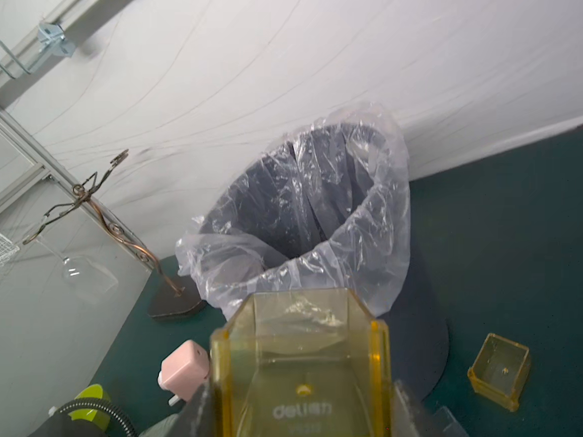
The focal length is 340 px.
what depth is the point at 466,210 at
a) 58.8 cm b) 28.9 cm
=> a) 58.8 cm
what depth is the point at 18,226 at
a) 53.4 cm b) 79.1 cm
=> b) 79.1 cm
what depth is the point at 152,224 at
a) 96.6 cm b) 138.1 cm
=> a) 96.6 cm
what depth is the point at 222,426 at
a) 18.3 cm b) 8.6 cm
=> b) 8.6 cm
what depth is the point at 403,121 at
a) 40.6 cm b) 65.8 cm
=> b) 65.8 cm
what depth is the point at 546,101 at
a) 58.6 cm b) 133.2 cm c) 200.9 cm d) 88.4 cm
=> a) 58.6 cm
